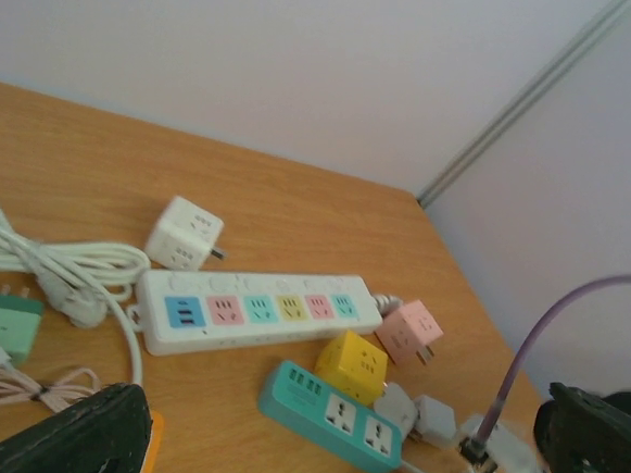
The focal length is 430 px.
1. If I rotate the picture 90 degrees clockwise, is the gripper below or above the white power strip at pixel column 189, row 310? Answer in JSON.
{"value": "below"}
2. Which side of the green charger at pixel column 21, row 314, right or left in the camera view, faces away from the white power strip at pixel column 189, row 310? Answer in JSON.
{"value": "left"}
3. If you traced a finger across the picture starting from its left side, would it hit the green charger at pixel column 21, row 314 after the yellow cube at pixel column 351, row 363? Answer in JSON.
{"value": "no"}
